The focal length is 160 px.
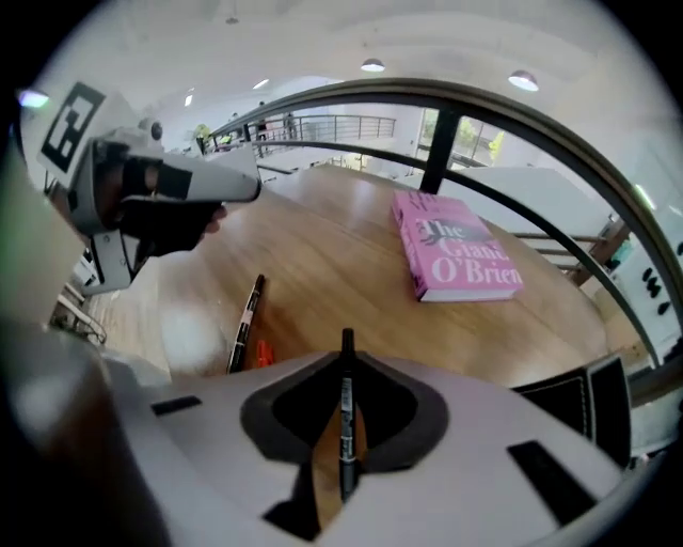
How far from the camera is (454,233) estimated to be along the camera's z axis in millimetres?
216

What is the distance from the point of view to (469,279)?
0.531ft

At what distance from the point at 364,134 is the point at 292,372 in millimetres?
6338

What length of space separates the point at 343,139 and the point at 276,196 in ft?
18.600

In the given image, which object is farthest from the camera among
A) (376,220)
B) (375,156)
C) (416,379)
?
(375,156)

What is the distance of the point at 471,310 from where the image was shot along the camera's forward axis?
16.9 centimetres

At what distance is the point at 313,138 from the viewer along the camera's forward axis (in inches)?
159.68

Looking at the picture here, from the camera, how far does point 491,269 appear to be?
0.170 metres

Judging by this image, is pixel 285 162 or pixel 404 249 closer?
pixel 404 249

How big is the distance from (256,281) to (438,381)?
20.8 centimetres

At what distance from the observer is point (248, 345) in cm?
14.4

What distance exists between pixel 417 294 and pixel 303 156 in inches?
184.36

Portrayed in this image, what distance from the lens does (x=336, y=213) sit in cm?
30.1

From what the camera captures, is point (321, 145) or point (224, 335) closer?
point (224, 335)

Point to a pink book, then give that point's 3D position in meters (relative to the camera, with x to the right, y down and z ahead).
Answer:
[455, 256], at (0.138, -0.019, 0.185)

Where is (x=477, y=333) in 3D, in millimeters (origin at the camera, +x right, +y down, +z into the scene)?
(150, 72, 150)

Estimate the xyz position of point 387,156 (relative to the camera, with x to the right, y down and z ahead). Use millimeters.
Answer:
(132, -383, 458)

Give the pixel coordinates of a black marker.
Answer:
(345, 422)

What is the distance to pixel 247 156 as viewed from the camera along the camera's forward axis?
48.0 cm
